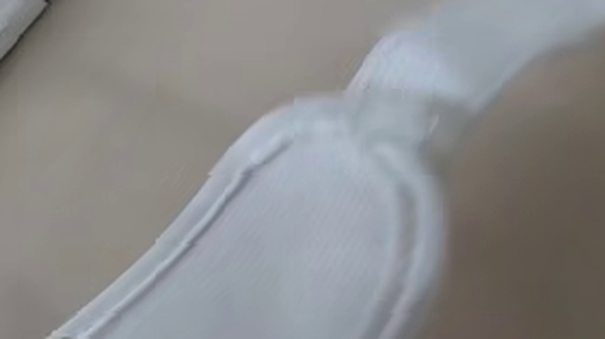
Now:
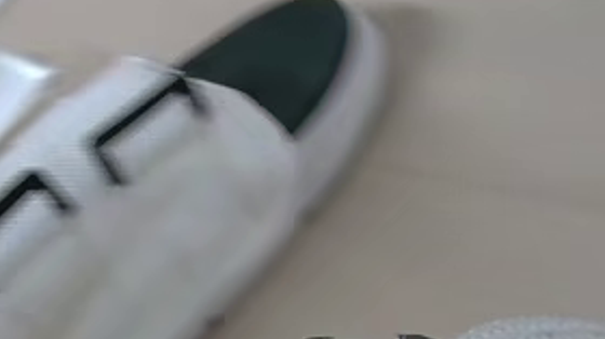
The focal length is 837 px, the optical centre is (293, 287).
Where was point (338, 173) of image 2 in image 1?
out of view
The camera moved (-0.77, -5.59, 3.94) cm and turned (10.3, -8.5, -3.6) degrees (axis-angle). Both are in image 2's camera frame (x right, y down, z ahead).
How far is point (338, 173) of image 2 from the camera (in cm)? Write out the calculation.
Match in image 1: out of view, so can't triangulate
Depth ≈ 24.6 cm
